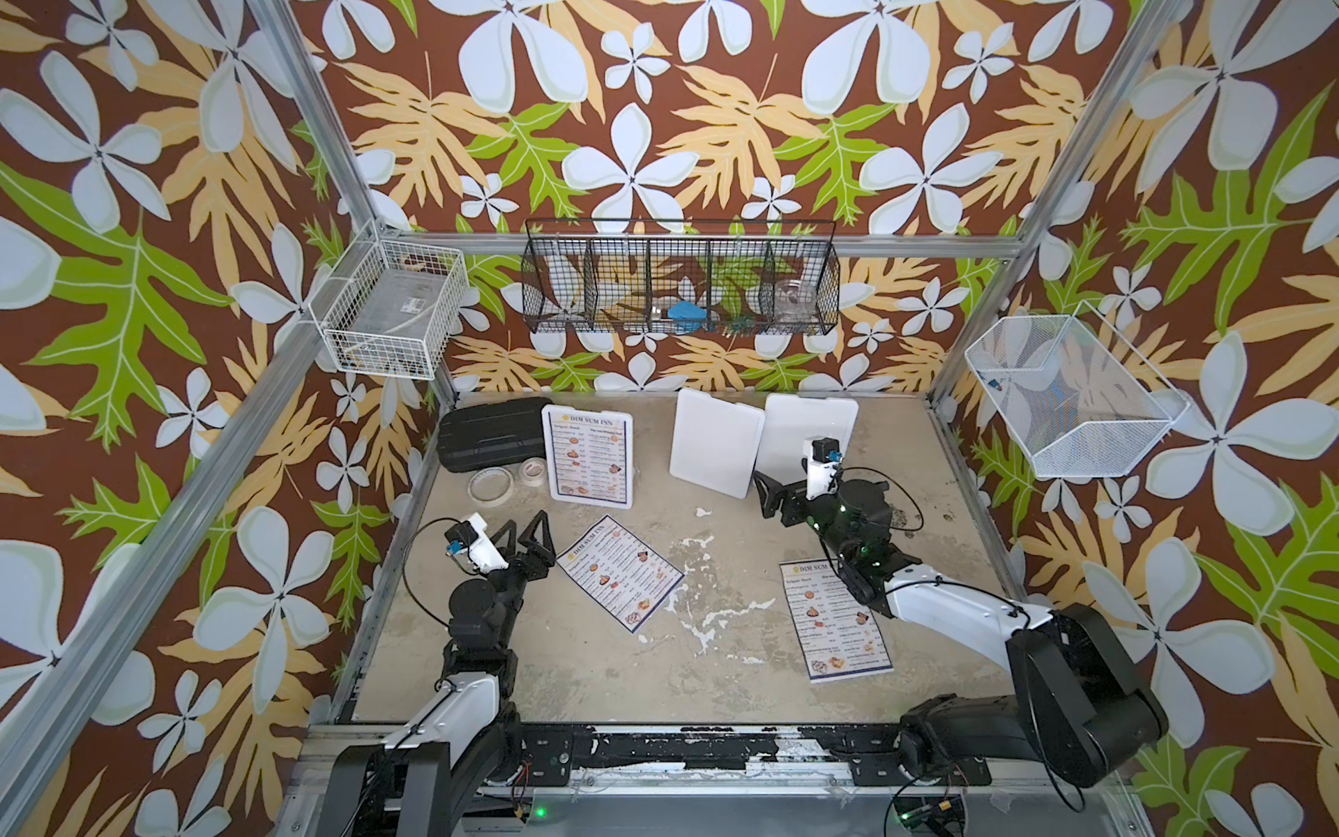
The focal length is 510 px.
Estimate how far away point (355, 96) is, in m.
0.780
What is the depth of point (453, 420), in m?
1.099
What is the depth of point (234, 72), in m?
0.651
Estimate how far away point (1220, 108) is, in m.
0.622
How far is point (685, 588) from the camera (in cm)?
92.6
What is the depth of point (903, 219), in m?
0.928
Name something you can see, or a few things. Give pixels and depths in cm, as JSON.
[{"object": "white wire basket", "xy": [389, 307], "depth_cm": 86.3}, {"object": "blue object in basket", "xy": [687, 316], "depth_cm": 95.8}, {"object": "black base rail", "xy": [542, 755], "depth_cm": 75.1}, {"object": "black plastic case", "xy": [473, 436], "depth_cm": 106.8}, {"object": "black wire basket", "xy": [613, 275], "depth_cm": 101.1}, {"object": "white mesh basket", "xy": [1075, 398], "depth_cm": 84.1}]
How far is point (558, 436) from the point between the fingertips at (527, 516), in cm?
18.3
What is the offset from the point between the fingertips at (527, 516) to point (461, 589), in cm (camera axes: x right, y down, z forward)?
-3.5, 6.8, -18.0
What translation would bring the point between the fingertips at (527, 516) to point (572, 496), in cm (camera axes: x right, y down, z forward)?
3.7, -1.2, 20.0
